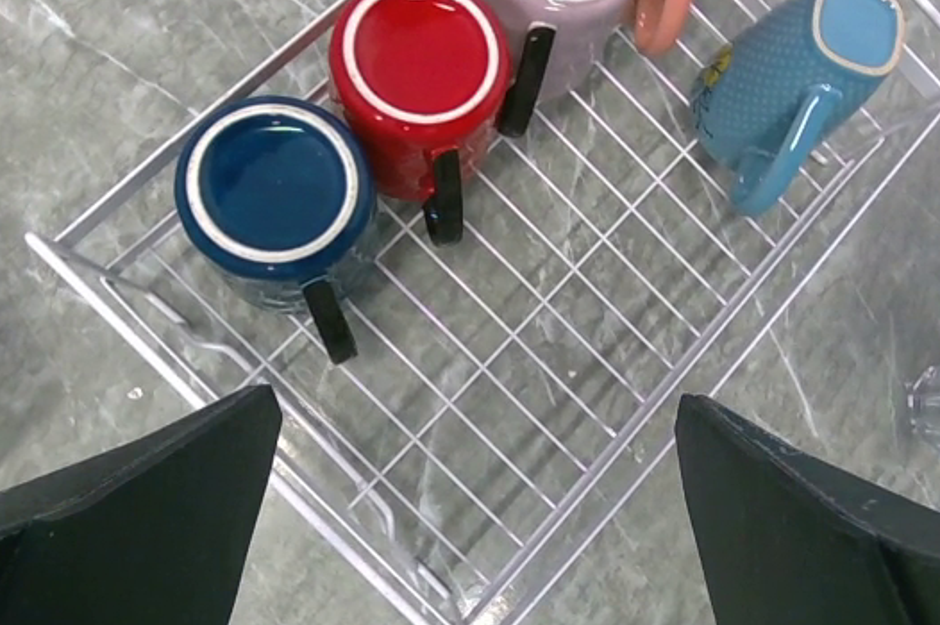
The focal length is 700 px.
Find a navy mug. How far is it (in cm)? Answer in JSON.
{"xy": [274, 195], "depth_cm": 29.7}
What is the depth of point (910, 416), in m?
0.48
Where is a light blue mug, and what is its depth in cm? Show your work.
Location: (792, 79)
Endpoints: (737, 36), (837, 125)
Size in the image = √((837 − 737)² + (125 − 36)²) = 134 px
Actual size ≈ 7.3 cm
Distance = focal length × actual size / size in the image = 700 × 7.3 / 134 = 38.1 cm
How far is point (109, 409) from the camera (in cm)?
39.2
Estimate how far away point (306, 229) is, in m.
0.30
